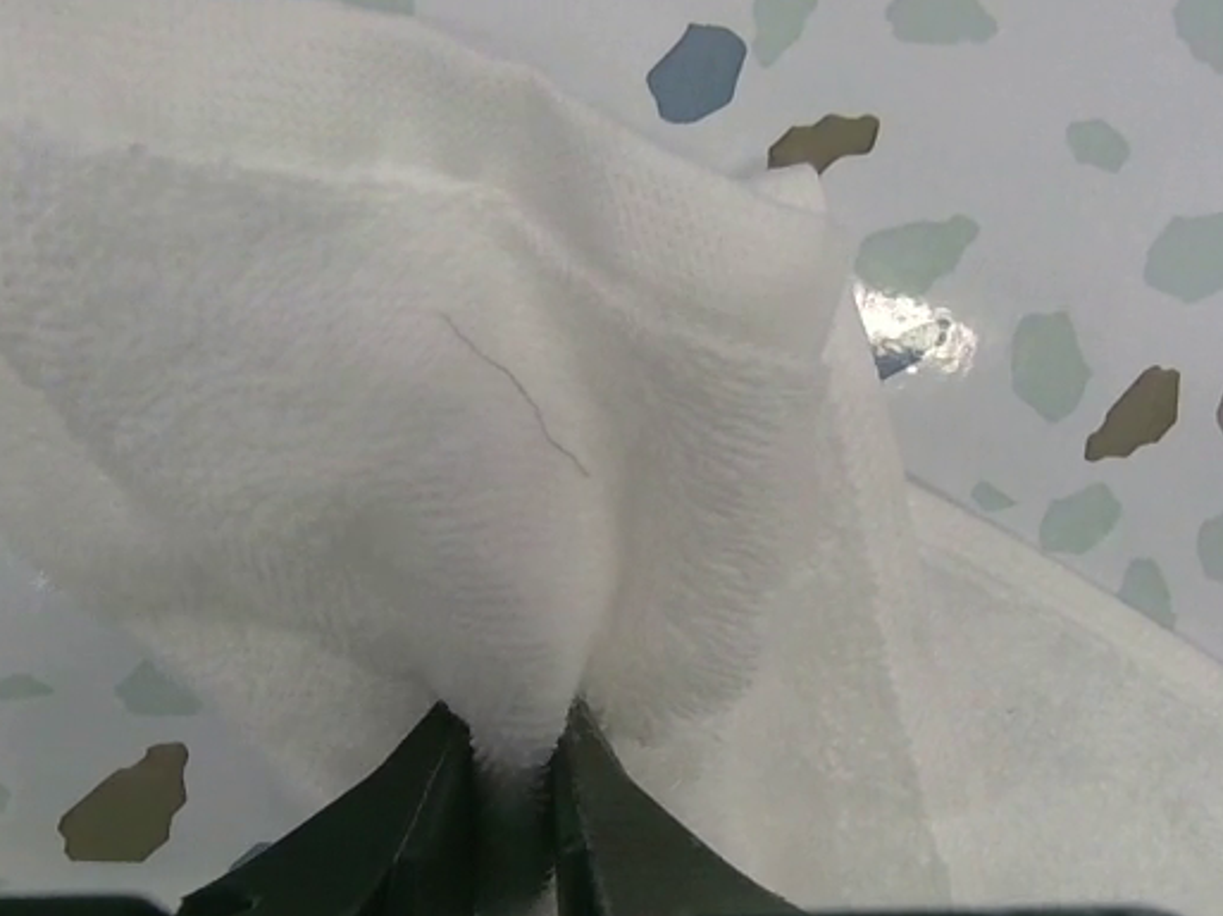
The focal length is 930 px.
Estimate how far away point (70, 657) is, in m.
0.144
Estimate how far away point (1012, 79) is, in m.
0.144
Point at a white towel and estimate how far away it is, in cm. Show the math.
Location: (399, 390)
Edges: (483, 756), (656, 151)
Apparent span = √((656 - 483)² + (756 - 151)²) = 629 px
Real span ≈ 9.3 cm
Distance = focal length · real span / apparent span = 930 · 9.3 / 629 = 13.8 cm
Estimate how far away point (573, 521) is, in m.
0.148
